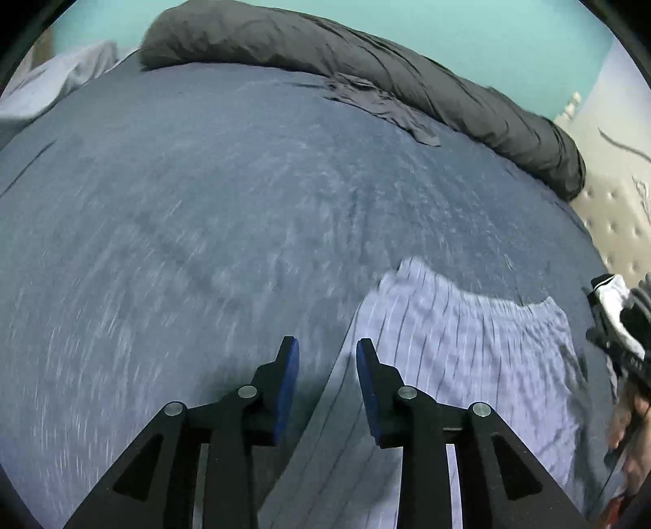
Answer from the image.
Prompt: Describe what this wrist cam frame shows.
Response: A wide-angle view of a grey-sheeted bed with a striped elastic-waist garment lying on it, a dark rolled-up cover along the far side, and black gripper jaws in the foreground.

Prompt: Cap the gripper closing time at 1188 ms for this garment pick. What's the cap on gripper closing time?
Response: The gripper closing time is capped at 1188 ms.

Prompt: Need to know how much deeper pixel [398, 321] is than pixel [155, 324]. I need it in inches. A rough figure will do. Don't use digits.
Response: Two inches.

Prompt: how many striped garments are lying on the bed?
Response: Just one.

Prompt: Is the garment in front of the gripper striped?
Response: Yes, it's striped.

